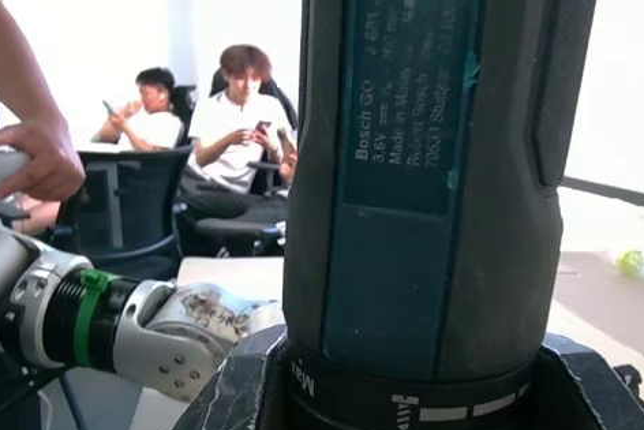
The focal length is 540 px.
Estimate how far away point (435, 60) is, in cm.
5.9
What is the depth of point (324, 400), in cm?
7.2
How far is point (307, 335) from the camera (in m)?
0.07
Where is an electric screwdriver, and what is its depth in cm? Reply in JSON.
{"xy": [441, 86], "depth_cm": 5.9}
